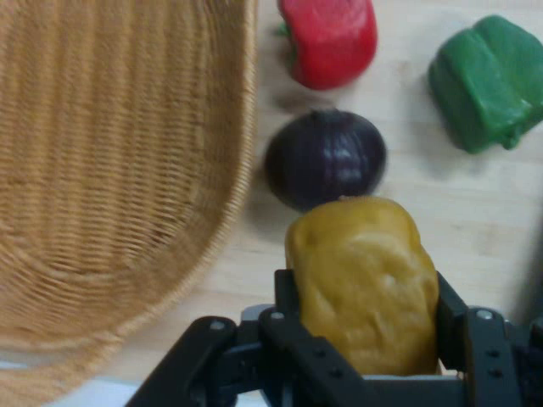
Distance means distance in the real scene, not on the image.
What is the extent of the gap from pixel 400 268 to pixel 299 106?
259 mm

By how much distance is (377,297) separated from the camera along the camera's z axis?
151 millimetres

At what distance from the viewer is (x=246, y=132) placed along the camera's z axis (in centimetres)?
33.1

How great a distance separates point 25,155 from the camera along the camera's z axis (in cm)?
40.0

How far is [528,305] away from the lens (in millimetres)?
357

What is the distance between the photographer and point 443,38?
0.39m

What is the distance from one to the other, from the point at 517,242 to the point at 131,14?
1.108 feet

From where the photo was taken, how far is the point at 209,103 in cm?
38.9

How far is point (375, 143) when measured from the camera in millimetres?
322

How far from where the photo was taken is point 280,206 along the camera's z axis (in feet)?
1.25

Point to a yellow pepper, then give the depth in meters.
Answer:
[363,279], 0.153 meters

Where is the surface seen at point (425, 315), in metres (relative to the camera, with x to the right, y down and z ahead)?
(0.045, 0.033, 0.151)

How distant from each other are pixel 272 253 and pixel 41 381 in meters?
0.17

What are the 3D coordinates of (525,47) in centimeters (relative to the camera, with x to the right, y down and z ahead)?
(15.8, -9.7, 32.4)

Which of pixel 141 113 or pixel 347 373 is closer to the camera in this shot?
pixel 347 373

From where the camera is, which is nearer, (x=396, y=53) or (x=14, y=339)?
(x=14, y=339)

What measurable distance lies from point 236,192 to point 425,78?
18.2 centimetres
